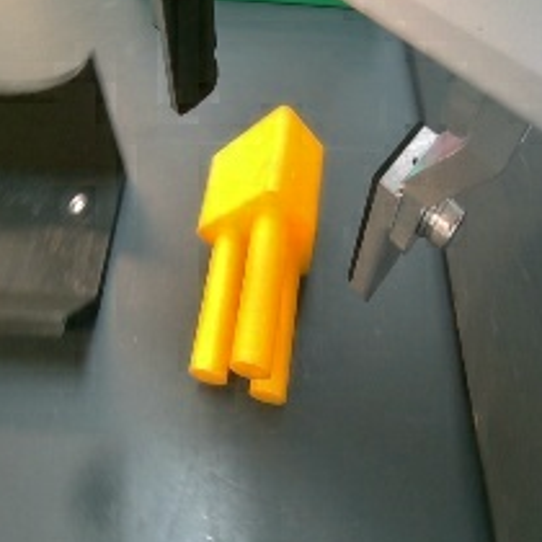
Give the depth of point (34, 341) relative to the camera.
8.7 inches

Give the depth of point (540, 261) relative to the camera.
8.0 inches

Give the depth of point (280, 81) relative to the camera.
12.3 inches

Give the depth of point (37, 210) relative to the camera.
9.8 inches

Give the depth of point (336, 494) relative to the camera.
7.8 inches

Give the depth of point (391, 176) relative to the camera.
4.4 inches

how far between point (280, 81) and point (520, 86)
10.6 inches

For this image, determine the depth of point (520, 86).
2.4 inches

